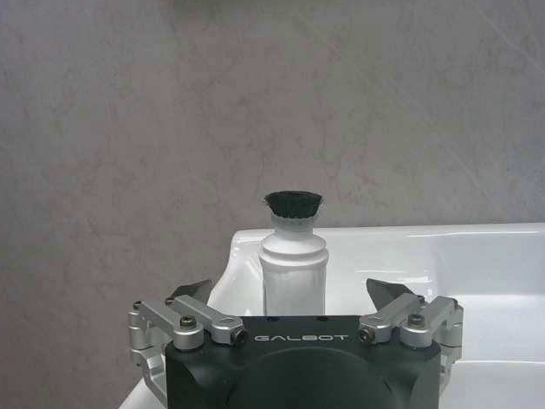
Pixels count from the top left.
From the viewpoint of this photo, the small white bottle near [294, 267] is 18.5cm away.
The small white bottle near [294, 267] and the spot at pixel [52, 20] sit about 40.2cm from each other.
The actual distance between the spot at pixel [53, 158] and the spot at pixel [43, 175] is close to 2.9cm.
